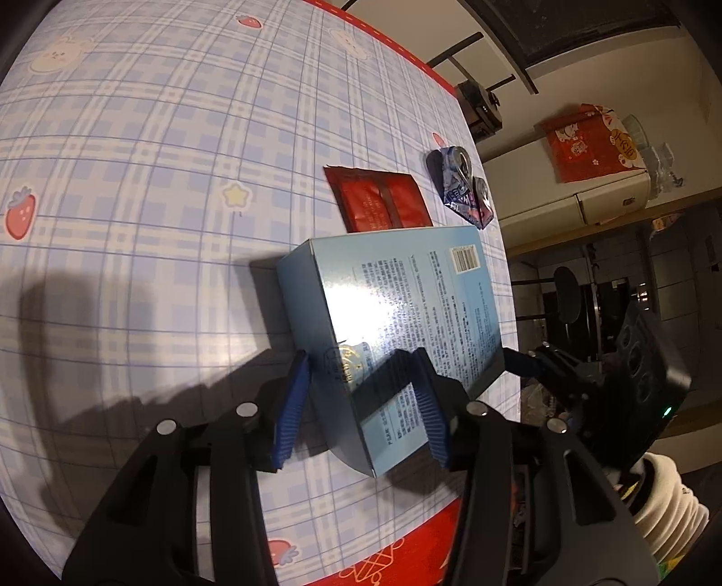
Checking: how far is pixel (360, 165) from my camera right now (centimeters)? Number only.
20.5
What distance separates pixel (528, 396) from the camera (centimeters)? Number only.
173.7
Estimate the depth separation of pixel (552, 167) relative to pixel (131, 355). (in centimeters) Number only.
112.3
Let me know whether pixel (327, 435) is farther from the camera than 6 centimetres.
yes
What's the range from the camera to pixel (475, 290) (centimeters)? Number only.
16.8
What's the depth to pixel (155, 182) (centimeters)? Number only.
10.6
